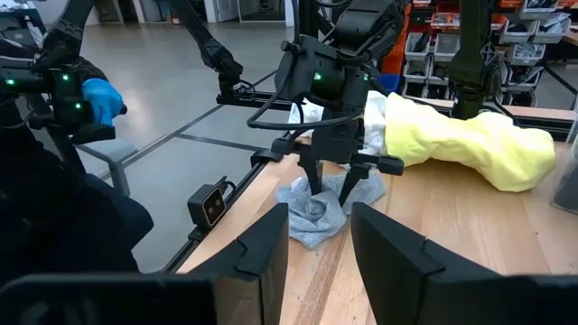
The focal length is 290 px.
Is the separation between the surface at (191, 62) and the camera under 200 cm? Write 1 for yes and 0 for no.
0
